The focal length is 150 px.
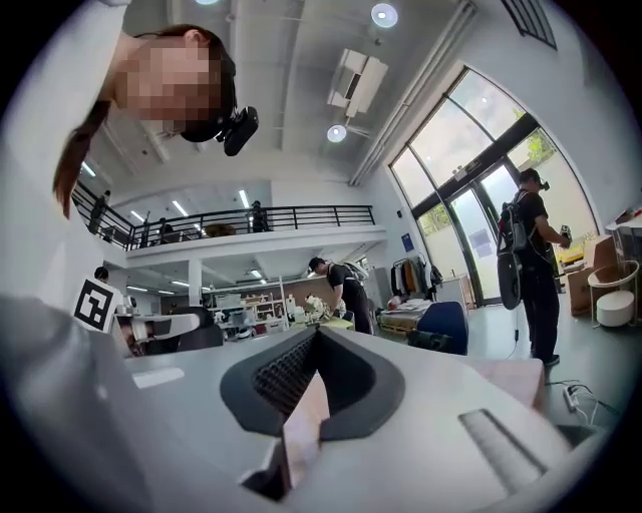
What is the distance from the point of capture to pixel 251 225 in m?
3.94

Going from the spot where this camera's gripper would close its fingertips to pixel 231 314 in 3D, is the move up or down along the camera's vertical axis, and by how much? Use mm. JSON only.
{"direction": "down", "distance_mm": 1301}

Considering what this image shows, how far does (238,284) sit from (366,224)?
6248 millimetres

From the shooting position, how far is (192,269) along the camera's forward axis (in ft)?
9.71

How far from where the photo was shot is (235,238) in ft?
10.90

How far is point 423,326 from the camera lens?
1.02m

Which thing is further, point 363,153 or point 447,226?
point 363,153

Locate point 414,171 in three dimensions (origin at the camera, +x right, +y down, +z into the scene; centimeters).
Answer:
(257.5, -221.8, 341.3)

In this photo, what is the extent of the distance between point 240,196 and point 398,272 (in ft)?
20.36

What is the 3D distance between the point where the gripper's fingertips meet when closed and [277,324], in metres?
3.54

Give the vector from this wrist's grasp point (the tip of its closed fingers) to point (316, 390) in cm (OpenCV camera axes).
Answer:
(-0.6, 47.9, 36.1)

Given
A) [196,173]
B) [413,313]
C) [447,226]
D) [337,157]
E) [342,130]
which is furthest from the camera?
[337,157]

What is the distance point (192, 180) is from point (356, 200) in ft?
18.26

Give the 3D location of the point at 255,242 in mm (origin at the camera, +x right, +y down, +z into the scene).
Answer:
(-1560, -253, 3487)

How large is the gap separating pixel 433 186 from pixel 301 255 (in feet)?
14.03

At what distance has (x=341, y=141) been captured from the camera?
447.2 cm

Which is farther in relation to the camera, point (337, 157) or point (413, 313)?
point (337, 157)

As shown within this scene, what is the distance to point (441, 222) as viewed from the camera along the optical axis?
296.7 cm

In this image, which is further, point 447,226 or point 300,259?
point 300,259

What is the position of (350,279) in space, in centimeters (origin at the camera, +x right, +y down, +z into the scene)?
(42.1, 35.1, 202.4)

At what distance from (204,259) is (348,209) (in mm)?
4376

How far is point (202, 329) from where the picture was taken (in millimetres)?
899

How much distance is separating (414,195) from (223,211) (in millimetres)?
5265

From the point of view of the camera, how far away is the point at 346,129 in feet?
11.48

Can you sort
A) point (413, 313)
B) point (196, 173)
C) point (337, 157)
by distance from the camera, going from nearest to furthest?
point (413, 313)
point (196, 173)
point (337, 157)

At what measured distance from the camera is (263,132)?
3.89 m

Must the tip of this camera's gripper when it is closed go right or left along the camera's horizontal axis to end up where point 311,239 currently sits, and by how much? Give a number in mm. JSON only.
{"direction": "left", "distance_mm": 207}
